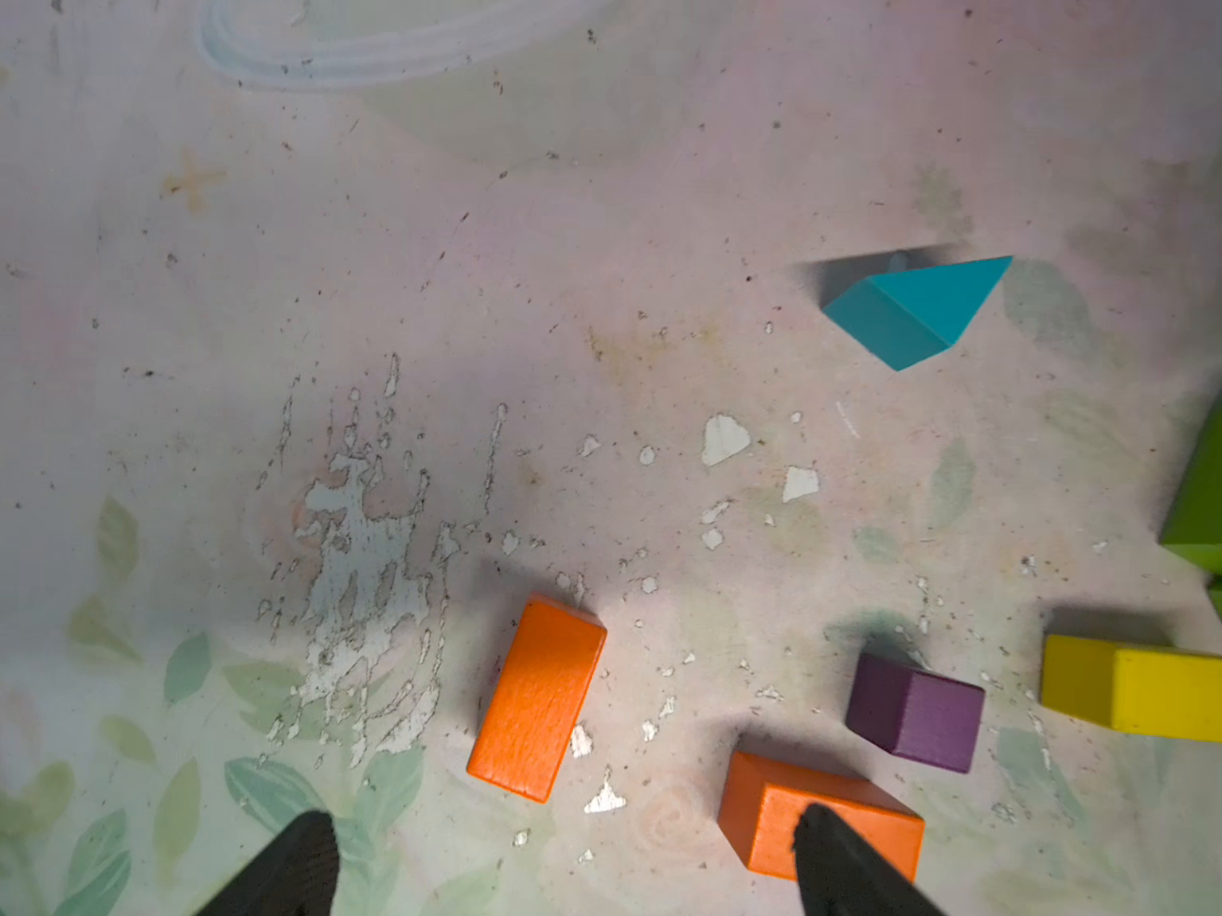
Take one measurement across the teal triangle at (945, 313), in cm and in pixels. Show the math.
Actual size: about 2.7 cm
Endpoints: (939, 265), (950, 344)
Size in pixels = sqrt((950 - 939)^2 + (344 - 265)^2) = 80 px
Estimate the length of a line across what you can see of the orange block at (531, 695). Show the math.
Actual size: about 2.9 cm
Endpoints: (498, 683), (579, 713)
Size in pixels = sqrt((579 - 498)^2 + (713 - 683)^2) = 86 px
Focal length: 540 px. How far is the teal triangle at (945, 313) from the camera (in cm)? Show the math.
Distance = focal length * actual size / size in pixels = 540 * 2.7 / 80 = 18.2 cm
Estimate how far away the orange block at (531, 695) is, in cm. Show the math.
Distance = focal length * actual size / size in pixels = 540 * 2.9 / 86 = 18.2 cm
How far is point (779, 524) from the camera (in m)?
0.212
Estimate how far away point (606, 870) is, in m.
0.205
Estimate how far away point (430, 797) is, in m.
0.203
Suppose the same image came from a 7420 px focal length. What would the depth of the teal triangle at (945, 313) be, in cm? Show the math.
Distance = focal length * actual size / size in pixels = 7420 * 2.7 / 80 = 250.4 cm
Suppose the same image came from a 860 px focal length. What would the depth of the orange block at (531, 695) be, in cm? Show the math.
Distance = focal length * actual size / size in pixels = 860 * 2.9 / 86 = 29.0 cm
